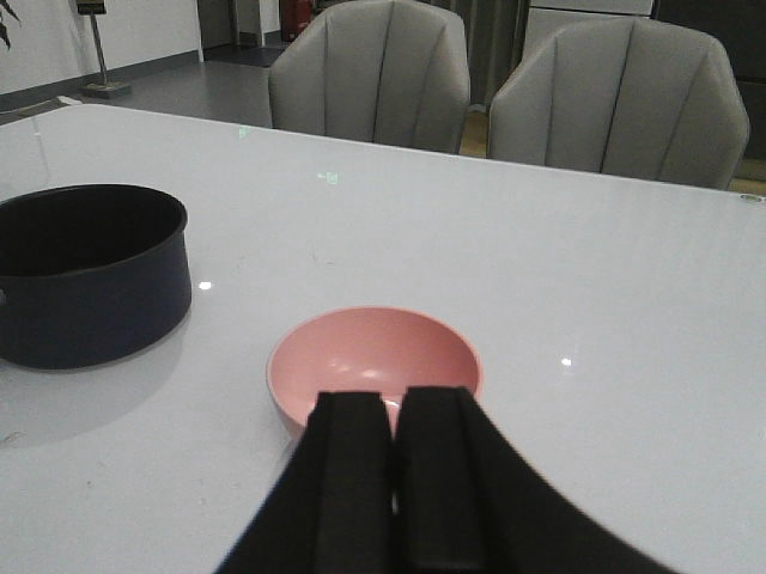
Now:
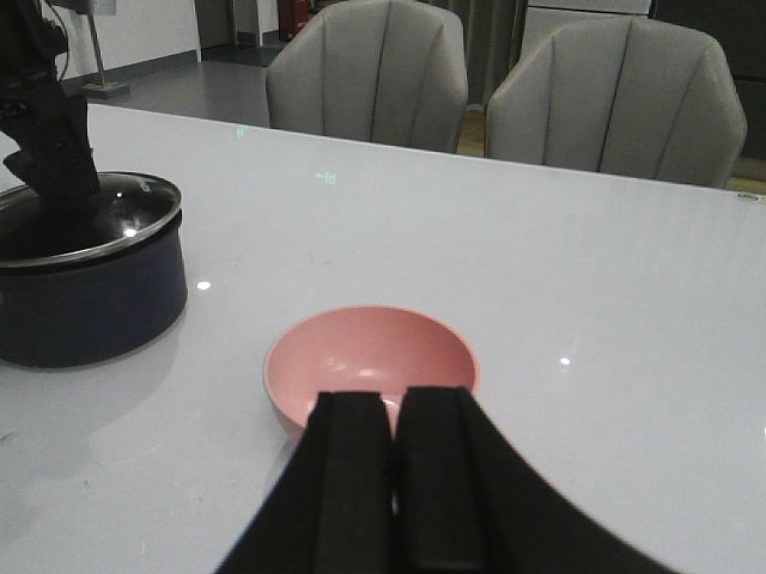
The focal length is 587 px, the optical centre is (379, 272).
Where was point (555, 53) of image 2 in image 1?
[558, 54]
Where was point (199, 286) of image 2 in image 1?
[201, 286]
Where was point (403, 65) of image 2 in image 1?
[406, 65]
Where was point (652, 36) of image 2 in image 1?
[655, 37]
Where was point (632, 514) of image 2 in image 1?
[635, 516]
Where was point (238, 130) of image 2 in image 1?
[240, 131]
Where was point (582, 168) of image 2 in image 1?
[584, 168]
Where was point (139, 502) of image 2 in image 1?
[142, 503]
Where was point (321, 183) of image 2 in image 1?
[323, 184]
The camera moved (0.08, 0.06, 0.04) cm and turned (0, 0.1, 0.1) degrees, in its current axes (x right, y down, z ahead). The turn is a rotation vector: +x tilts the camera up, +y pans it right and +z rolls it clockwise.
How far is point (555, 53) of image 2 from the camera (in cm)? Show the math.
Match in image 1: (558, 54)
Lens distortion: small
Without the rotation = (558, 54) rotated by (0, -0.1, -0.1) degrees = (557, 54)
Parallax in x = 557 - 555 = 2 px, too small to triangulate
Depth by eye: about 120.4 cm
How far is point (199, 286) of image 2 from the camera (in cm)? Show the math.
Match in image 1: (201, 286)
Lens distortion: small
Without the rotation = (201, 286) rotated by (0, -0.1, -0.1) degrees = (200, 286)
Parallax in x = 200 - 199 = 1 px, too small to triangulate
Depth by eye: about 54.6 cm
